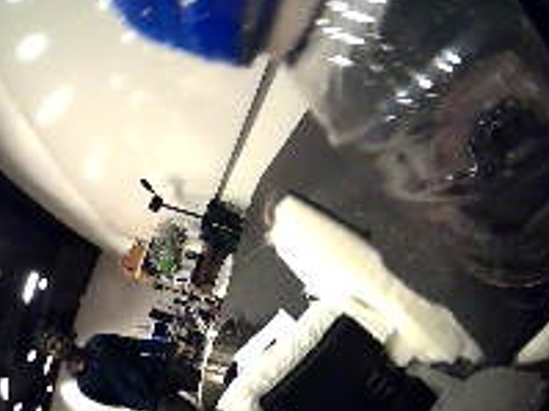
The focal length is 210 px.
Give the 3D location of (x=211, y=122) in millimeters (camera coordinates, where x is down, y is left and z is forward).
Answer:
(-315, 223, 750)

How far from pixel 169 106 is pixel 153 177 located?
0.604m

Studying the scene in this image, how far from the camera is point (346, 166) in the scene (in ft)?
1.150

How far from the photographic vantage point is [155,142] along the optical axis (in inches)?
34.18

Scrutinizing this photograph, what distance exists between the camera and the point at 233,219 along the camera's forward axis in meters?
1.291

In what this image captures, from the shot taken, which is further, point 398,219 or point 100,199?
point 100,199

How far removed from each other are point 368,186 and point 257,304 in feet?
1.100

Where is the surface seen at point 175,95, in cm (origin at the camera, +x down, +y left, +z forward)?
(-40.1, 32.5, 65.0)

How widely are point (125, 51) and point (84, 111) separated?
48.4cm

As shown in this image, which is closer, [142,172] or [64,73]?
[64,73]

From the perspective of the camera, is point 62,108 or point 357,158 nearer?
point 357,158

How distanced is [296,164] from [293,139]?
14.5 cm

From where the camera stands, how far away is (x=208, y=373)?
327mm

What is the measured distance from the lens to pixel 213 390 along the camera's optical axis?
0.985 feet

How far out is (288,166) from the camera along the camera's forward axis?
2.116ft

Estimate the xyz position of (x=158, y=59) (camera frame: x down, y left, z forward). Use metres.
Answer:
(-0.475, 0.327, 0.526)

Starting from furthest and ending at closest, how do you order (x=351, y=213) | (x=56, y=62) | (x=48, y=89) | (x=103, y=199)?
(x=103, y=199) → (x=48, y=89) → (x=56, y=62) → (x=351, y=213)

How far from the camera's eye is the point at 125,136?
0.849m

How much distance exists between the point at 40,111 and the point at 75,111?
0.354m

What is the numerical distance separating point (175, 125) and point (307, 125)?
20.70 inches

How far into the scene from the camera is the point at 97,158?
102.9cm

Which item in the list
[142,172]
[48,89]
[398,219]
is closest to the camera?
[398,219]

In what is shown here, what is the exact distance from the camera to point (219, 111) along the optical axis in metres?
0.705
